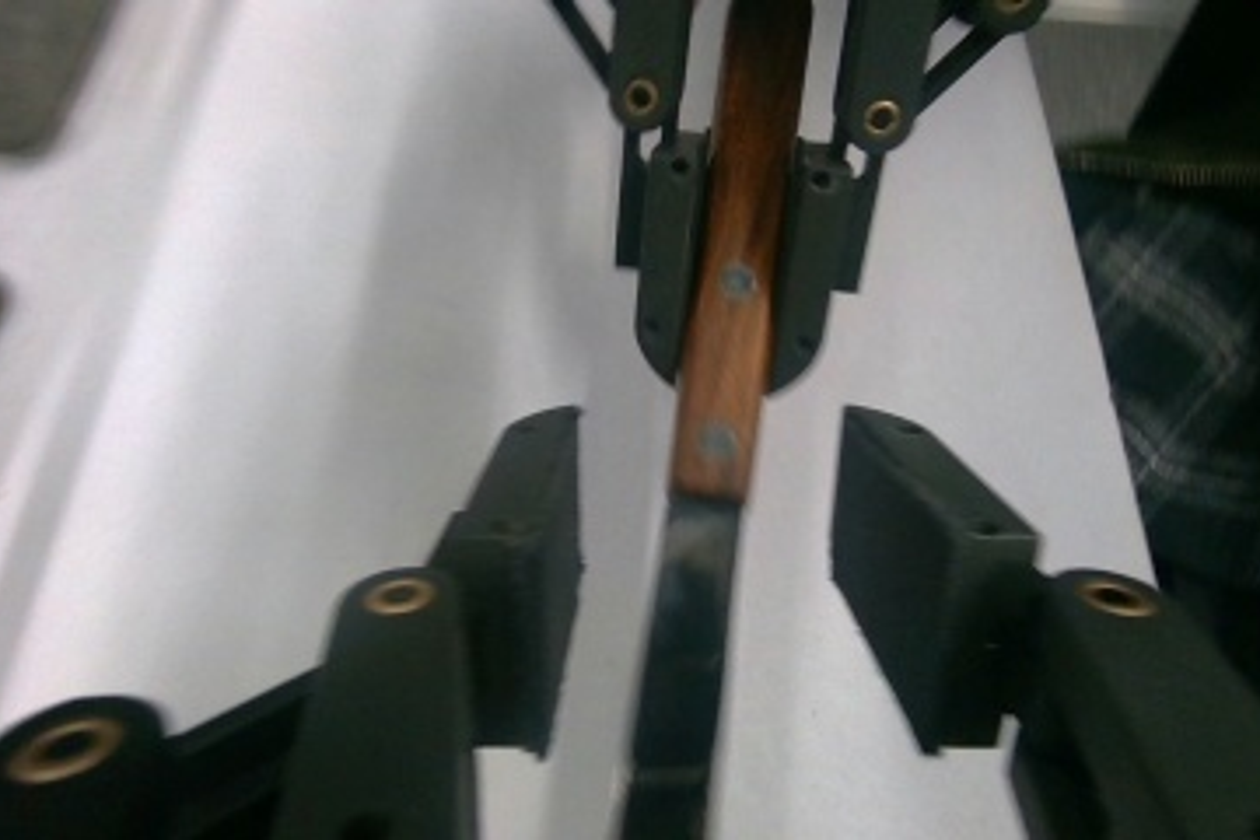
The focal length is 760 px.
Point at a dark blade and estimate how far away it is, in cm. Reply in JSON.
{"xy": [673, 736], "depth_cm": 10.6}
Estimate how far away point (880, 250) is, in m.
0.194
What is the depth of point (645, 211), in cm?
11.6
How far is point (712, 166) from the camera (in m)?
0.123
